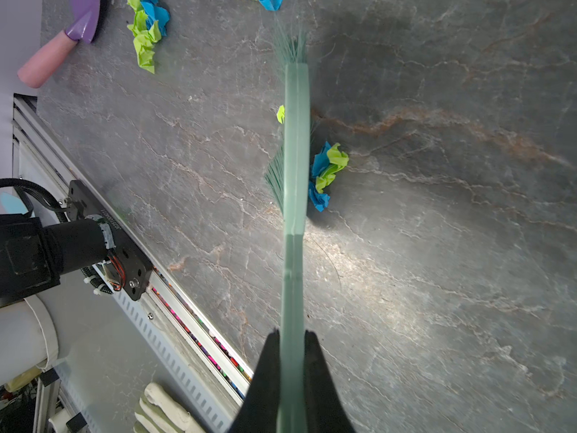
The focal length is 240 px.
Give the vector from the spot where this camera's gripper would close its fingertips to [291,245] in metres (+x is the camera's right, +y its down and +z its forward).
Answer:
(0.002, -0.036, 0.006)

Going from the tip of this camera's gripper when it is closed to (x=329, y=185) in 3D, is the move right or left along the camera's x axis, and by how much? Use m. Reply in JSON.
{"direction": "right", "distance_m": 0.034}

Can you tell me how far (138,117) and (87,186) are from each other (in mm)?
171

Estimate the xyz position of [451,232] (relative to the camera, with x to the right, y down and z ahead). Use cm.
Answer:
(11.0, 1.0, 16.4)

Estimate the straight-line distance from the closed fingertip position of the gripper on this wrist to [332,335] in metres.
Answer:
0.143

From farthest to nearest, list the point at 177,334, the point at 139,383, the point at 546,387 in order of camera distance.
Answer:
the point at 139,383 → the point at 177,334 → the point at 546,387

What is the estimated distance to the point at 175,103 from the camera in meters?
0.259

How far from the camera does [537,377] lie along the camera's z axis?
0.157m

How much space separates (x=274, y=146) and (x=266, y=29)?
88 mm

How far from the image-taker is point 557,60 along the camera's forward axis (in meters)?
0.125

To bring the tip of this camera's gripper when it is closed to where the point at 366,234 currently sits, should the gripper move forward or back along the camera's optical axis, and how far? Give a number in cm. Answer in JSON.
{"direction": "forward", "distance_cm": 9.4}

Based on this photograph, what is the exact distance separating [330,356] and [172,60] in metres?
0.317

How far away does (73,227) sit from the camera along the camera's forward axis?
1.032 ft

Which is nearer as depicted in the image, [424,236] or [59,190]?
[424,236]

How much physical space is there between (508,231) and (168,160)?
0.313 metres

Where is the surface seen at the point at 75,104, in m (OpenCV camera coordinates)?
(-0.312, -0.154, 0.353)

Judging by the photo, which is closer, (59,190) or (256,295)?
(256,295)

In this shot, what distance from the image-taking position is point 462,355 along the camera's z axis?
0.175m

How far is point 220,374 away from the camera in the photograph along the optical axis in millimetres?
314

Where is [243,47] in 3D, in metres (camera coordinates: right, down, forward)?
(-0.039, -0.139, 0.209)

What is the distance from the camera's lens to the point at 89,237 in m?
0.326

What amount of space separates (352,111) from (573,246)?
5.91 inches

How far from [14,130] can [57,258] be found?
14.42 inches

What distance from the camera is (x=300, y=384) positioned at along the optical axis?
7.5 cm

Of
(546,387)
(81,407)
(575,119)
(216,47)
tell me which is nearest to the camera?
(575,119)

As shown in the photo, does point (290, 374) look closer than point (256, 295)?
Yes

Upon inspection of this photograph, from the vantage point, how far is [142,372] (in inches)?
15.57
